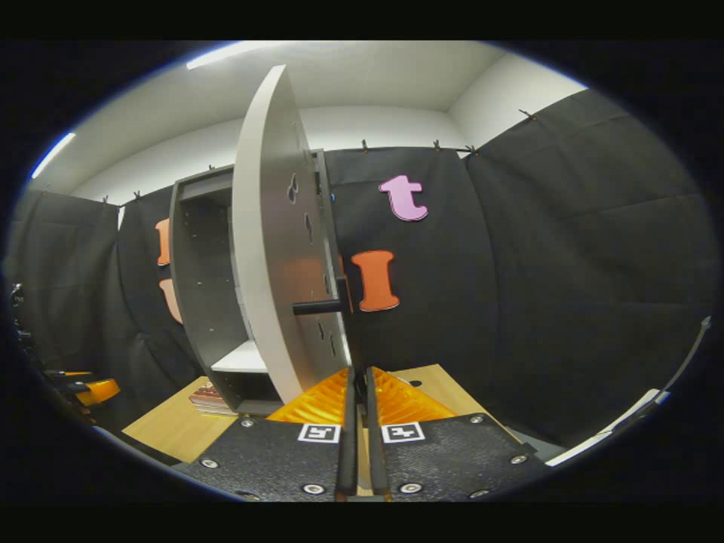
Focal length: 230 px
pixel <199, 317> depth value = 48 cm.
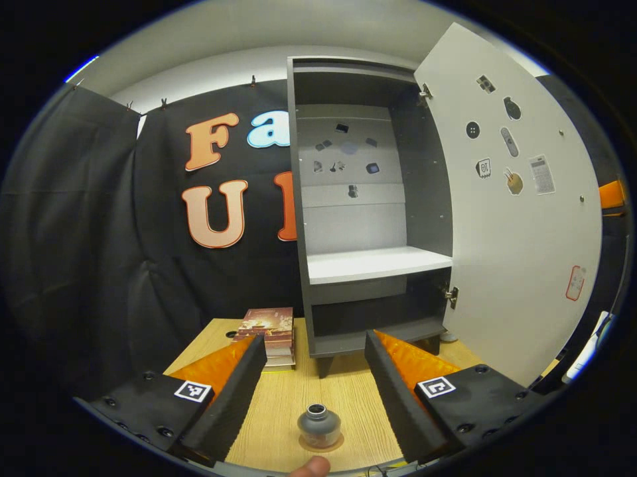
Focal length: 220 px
pixel <405, 199> depth value = 73 cm.
